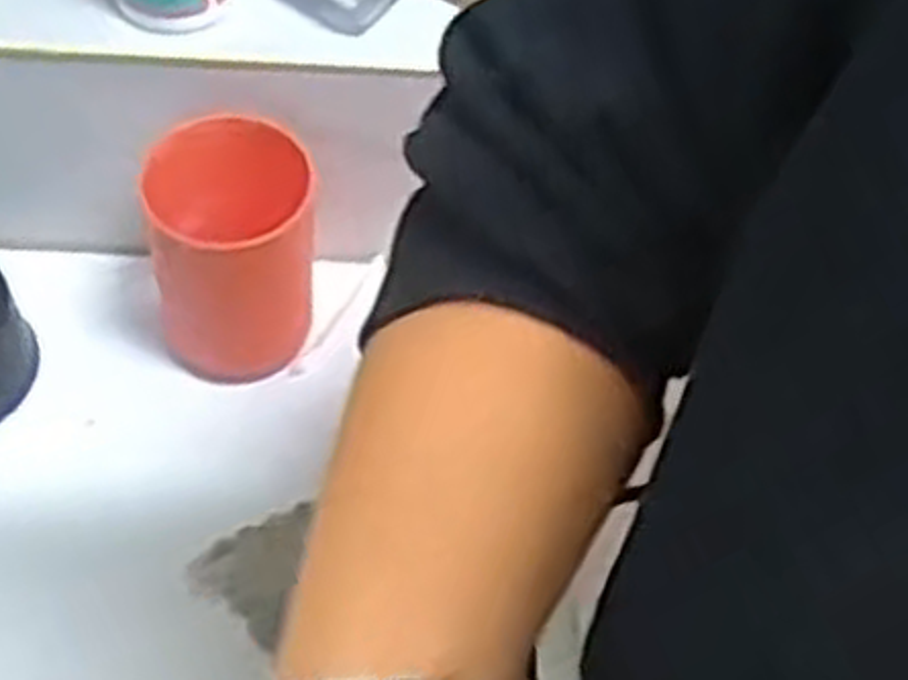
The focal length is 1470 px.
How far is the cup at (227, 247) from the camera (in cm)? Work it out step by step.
Edges: (227, 113), (227, 384)
Real size: about 11.2 cm
Apparent size = 384 - 113 = 271 px
Depth = focal length * real size / apparent size = 1470 * 11.2 / 271 = 60.8 cm
